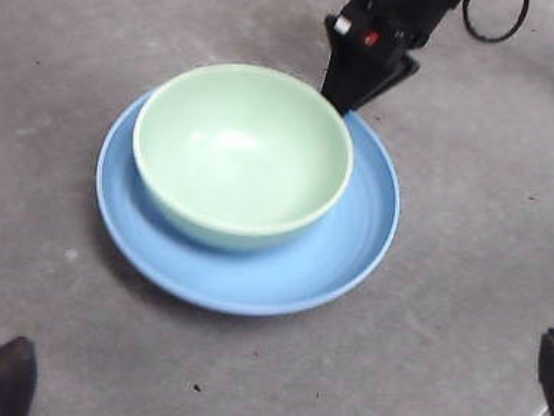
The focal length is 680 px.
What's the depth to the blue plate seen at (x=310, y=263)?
~475mm
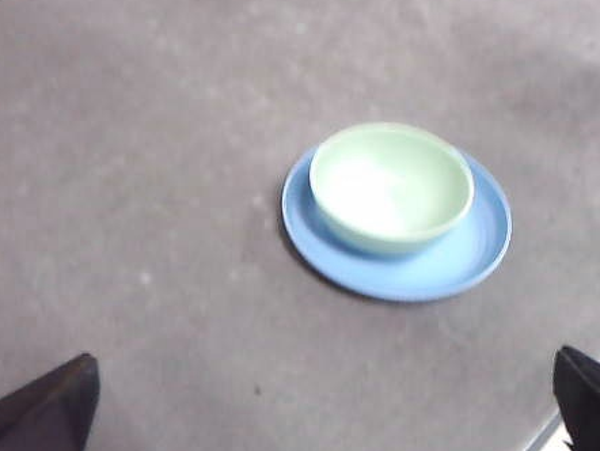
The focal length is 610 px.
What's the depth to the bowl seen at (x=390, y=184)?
~572mm
